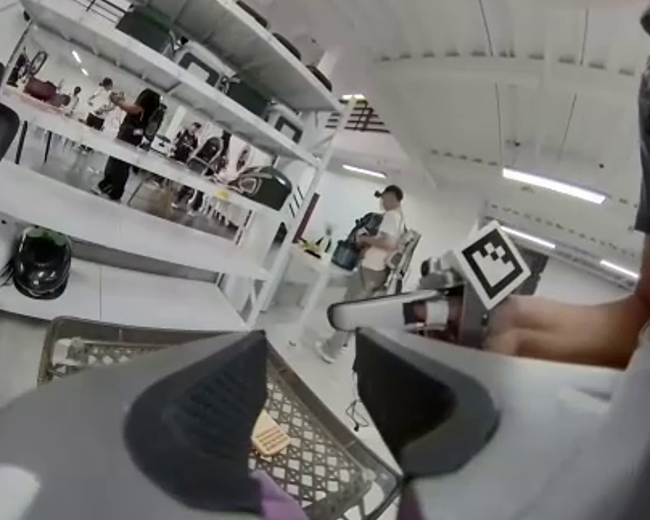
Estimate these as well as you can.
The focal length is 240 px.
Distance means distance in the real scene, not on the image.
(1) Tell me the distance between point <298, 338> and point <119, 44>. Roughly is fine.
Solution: It comes to 8 feet.
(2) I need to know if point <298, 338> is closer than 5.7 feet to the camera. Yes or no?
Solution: No
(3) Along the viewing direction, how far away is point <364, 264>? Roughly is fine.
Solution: The camera is 8 feet from point <364, 264>.
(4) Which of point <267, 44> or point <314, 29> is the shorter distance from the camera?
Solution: Pretty sure it's point <267, 44>.
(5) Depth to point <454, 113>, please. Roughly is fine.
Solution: It's 8 feet away.
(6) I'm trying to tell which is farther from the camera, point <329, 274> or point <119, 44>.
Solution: Point <329, 274> is further.
